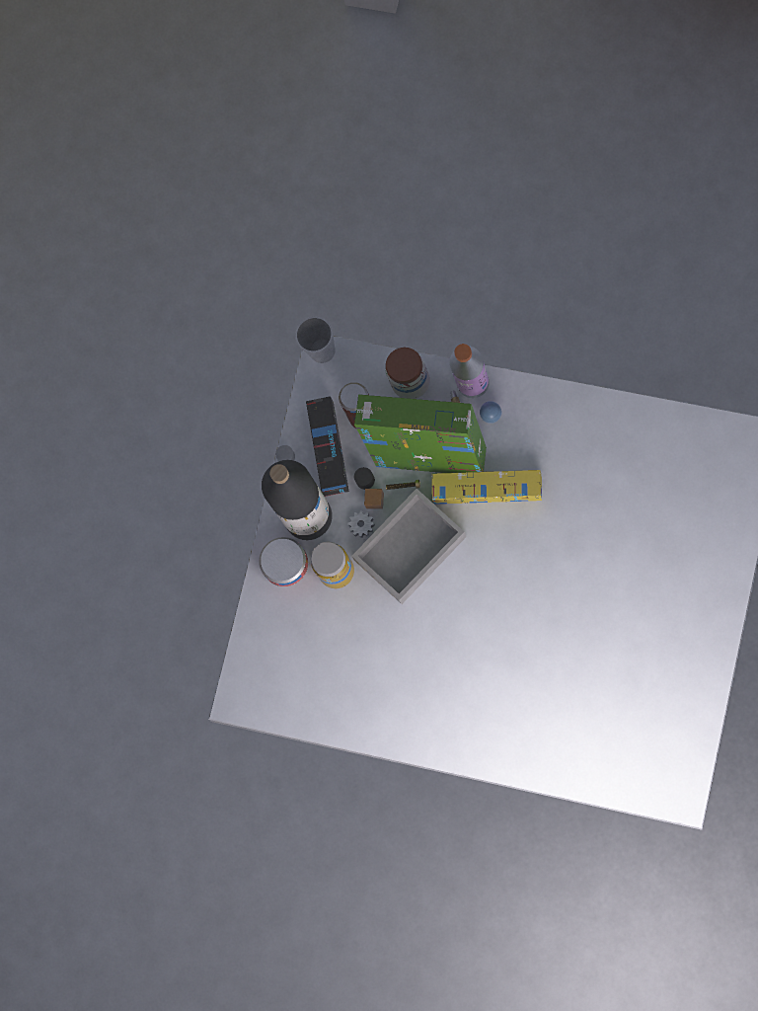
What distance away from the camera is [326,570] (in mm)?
4364

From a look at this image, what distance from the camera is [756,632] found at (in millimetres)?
5284

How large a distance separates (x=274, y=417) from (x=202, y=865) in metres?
1.001

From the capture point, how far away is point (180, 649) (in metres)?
5.443

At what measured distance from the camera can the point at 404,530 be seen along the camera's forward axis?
4.471 metres

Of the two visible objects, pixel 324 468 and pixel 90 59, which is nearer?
pixel 324 468

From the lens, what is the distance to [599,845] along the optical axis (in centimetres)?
521.9

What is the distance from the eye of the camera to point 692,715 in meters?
4.325

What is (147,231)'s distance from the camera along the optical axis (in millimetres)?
5693

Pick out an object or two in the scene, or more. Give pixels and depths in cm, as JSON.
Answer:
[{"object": "jar", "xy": [407, 373], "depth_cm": 443.4}, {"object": "box", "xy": [420, 434], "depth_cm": 425.0}]

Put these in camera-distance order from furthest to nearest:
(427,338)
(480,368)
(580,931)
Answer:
(427,338) → (580,931) → (480,368)

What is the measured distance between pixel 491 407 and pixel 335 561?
0.403 m

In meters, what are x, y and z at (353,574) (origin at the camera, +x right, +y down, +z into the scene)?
(-0.045, 0.123, 4.460)

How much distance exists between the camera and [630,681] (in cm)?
435.4

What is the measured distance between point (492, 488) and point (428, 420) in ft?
0.876

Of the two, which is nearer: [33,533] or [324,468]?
[324,468]

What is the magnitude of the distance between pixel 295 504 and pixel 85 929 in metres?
1.475

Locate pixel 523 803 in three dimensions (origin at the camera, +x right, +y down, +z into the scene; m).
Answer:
(0.305, 0.628, 5.262)
